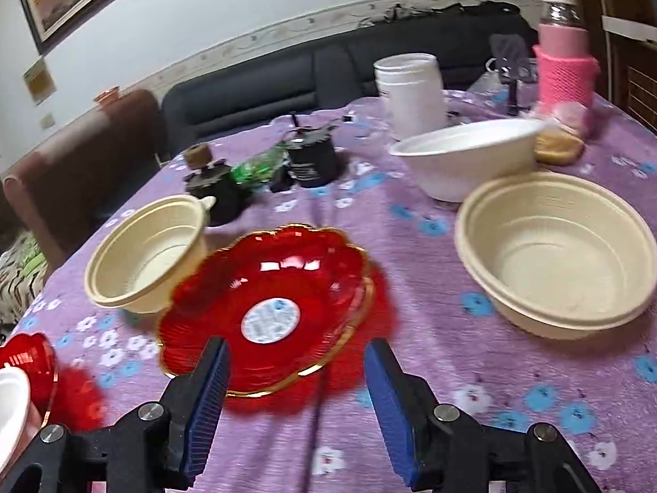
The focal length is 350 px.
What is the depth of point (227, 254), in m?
0.302
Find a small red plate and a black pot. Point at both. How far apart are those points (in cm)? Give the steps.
Small red plate: at (273, 311), depth ≈ 26.2 cm
Black pot: at (312, 158), depth ≈ 38.8 cm
Offset across the image ≈ 15.7 cm
Depth offset = 38.8 - 26.2 = 12.6 cm
Straight-line distance = √(offset across the image² + depth offset²) = √(15.7² + 12.6²) = 20.1 cm
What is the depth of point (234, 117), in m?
1.468
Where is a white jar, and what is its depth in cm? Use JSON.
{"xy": [411, 96], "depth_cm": 37.9}
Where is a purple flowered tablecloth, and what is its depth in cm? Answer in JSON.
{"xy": [498, 377], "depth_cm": 16.3}
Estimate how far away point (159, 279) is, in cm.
26.6
